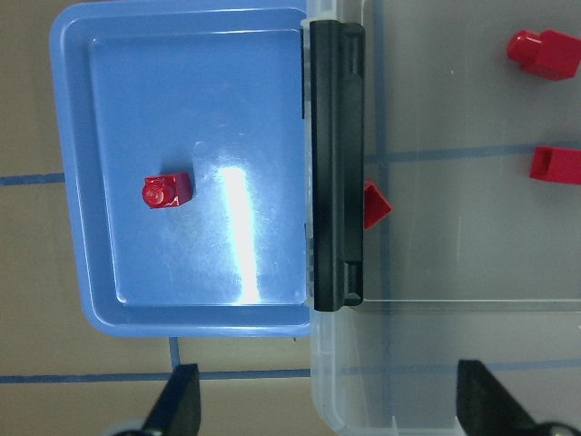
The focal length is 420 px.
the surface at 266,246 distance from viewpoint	44.5 cm
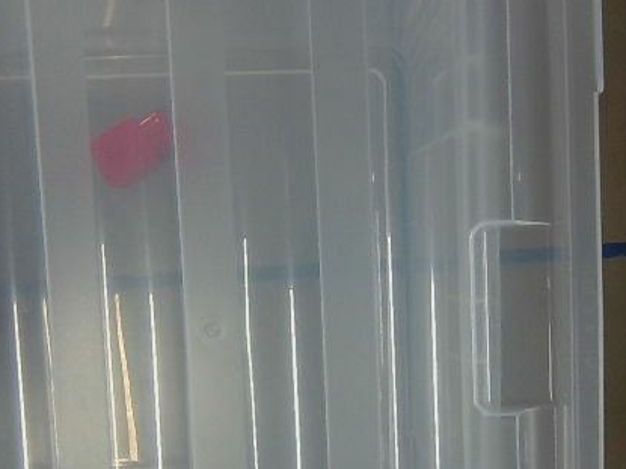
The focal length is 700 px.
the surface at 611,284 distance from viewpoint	47.2 cm
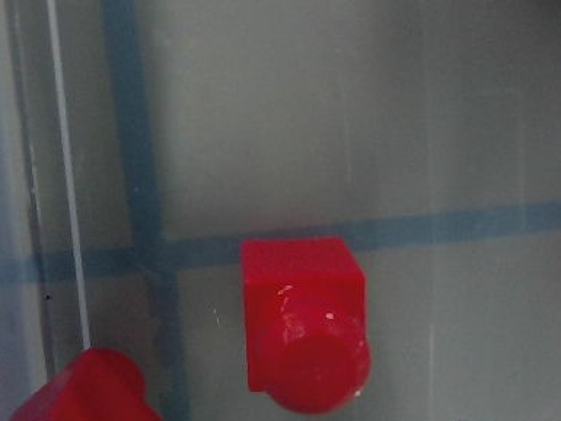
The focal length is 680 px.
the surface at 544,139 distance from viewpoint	20.9 cm
